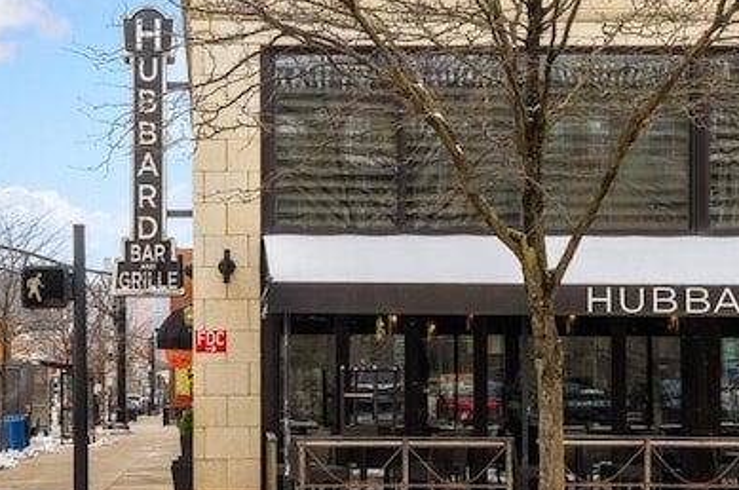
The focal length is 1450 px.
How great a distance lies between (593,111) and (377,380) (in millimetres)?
3753

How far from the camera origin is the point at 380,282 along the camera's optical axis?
47.3ft

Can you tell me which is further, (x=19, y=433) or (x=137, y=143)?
(x=19, y=433)

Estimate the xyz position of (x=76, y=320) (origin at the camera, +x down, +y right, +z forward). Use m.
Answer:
(0.70, -2.74, 13.82)

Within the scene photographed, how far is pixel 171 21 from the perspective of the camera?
16.0 meters

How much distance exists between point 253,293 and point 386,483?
243 centimetres

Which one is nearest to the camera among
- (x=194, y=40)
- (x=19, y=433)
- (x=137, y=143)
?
(x=194, y=40)

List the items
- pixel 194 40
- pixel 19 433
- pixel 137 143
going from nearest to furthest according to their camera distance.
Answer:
pixel 194 40 < pixel 137 143 < pixel 19 433

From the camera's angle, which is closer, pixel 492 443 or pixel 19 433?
pixel 492 443

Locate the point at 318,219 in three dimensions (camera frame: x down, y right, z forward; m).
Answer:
(-0.28, -0.55, 15.66)

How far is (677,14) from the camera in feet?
47.9

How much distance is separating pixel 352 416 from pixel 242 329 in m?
1.53

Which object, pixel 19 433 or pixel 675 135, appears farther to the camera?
pixel 19 433

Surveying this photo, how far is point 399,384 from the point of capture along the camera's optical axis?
1573cm

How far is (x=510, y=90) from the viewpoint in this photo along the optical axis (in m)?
12.1

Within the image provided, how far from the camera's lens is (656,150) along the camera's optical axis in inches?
616

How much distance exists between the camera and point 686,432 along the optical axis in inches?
613

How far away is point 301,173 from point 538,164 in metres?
4.02

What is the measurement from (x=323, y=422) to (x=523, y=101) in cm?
488

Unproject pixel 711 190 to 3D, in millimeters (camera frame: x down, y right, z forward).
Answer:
(-587, 3720, 15543)

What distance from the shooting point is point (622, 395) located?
1560cm

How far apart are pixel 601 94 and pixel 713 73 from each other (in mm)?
1200

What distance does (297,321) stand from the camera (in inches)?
620
